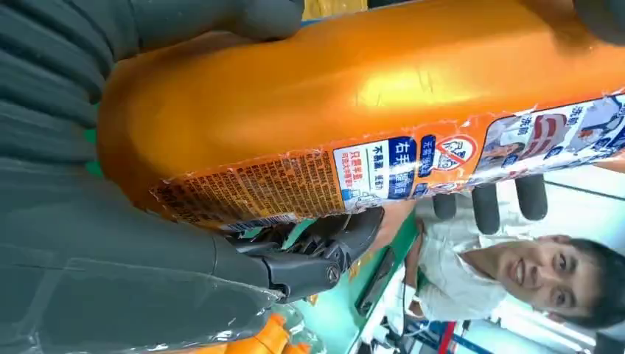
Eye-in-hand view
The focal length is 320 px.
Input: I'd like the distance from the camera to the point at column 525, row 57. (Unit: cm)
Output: About 10.1 cm from the camera.
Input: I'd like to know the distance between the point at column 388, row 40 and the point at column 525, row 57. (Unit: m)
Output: My estimate is 0.044 m.
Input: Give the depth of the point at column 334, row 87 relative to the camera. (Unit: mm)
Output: 105 mm or so.
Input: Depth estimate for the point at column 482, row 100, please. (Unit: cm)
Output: Estimated at 10.4 cm.
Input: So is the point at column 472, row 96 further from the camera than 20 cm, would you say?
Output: No
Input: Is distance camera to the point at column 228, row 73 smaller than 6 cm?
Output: No
